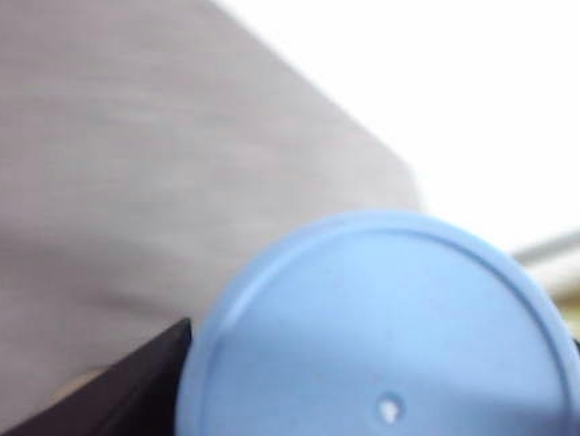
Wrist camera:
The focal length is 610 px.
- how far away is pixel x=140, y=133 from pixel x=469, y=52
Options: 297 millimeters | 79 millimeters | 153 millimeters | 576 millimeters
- 576 millimeters
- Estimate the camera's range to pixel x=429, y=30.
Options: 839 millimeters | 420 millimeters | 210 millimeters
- 839 millimeters
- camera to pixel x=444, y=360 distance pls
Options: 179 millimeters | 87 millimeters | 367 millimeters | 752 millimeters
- 87 millimeters
